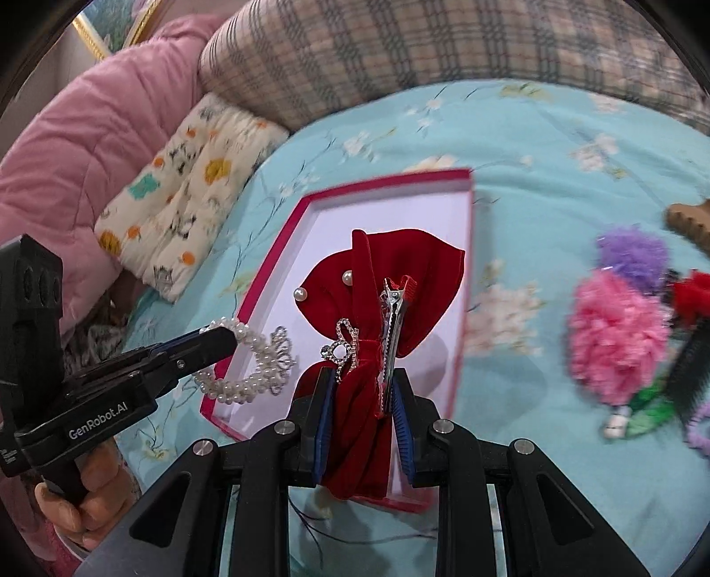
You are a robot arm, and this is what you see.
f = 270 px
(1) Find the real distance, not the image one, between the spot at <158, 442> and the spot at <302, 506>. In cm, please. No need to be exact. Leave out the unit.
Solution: 24
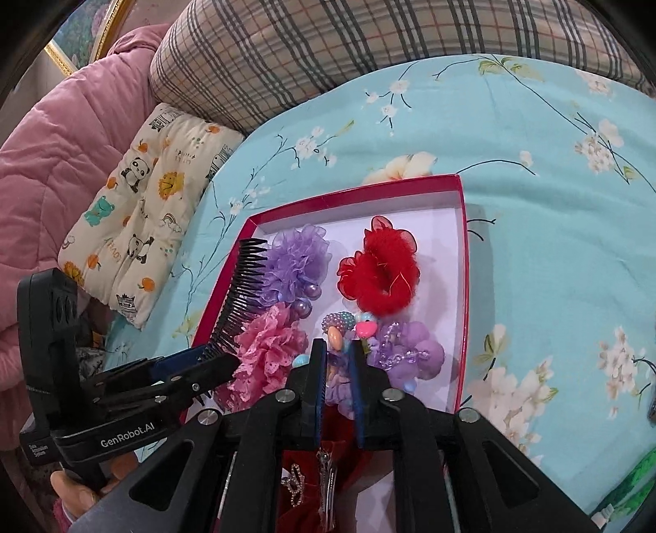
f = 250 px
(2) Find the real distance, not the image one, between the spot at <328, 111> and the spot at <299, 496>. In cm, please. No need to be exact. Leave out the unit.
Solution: 39
